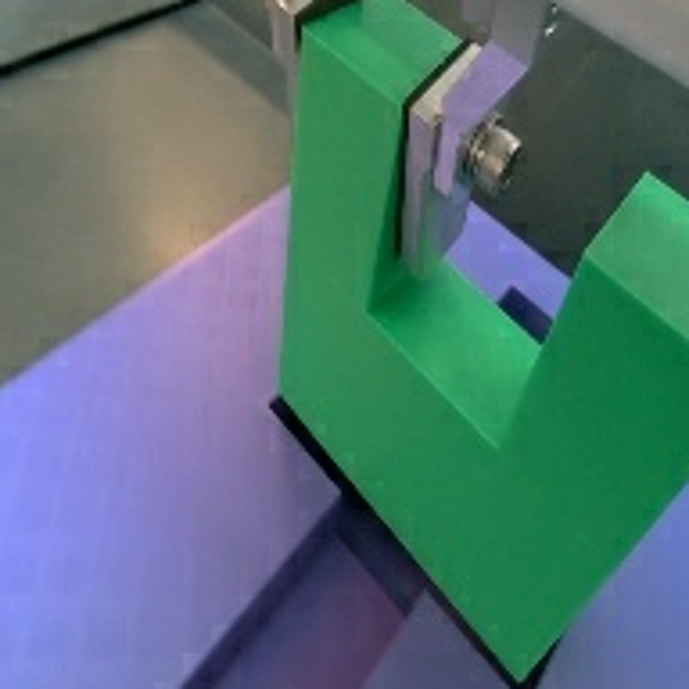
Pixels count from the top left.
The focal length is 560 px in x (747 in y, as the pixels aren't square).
Guess how far the point at (414, 626) is from the lens. [centimeters] A rough figure will do. Tell me briefly. The point at (414, 626) sits about 16 cm away.
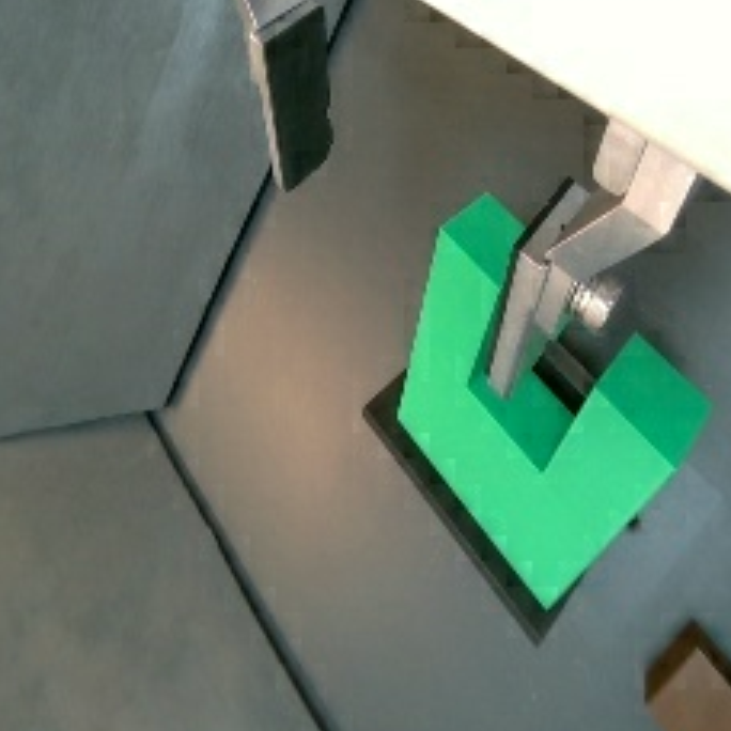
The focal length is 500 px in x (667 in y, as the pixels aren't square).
Guess how far the point at (453, 222) is from the lens. [centimeters] A rough figure will do. Tell me briefly. The point at (453, 222) sits about 19 cm away.
